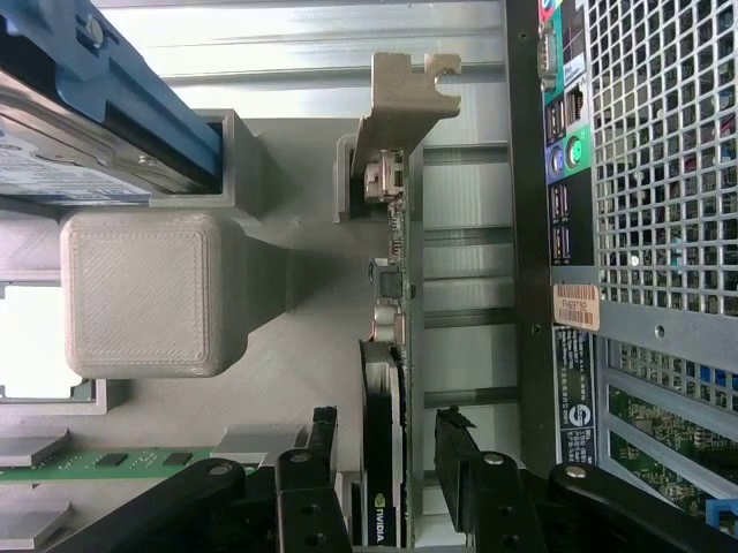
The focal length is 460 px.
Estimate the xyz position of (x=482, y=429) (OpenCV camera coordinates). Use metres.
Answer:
(0.057, 0.073, 0.225)

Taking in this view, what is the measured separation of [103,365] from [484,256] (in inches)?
7.12

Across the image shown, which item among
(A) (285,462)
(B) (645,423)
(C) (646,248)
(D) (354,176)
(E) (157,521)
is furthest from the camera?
(B) (645,423)

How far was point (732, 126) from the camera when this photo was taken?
0.10 metres

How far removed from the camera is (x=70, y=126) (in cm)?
9.9

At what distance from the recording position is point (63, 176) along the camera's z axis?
0.15 metres

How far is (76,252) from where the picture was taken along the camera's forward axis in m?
0.07

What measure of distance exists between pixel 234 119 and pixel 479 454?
147 mm

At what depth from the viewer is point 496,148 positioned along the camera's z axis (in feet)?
0.72

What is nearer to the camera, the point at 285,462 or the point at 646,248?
the point at 285,462

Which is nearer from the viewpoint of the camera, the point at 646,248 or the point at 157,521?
the point at 157,521

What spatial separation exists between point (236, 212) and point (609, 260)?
0.14 metres

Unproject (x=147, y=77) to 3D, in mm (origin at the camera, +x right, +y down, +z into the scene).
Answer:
(-56, -52, 115)

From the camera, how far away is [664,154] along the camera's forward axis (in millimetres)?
129

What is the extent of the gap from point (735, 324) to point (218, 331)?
11.7cm

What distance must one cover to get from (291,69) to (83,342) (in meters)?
0.18

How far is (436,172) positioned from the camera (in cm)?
22.1

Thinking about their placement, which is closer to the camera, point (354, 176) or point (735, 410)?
point (735, 410)

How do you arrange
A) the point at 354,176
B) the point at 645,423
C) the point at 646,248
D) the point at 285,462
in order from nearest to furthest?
the point at 285,462 → the point at 646,248 → the point at 354,176 → the point at 645,423

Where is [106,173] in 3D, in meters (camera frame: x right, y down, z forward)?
(-0.082, -0.034, 0.142)

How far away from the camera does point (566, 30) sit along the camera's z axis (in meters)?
0.18

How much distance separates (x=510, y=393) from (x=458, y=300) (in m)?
0.05

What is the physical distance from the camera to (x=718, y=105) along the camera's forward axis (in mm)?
109
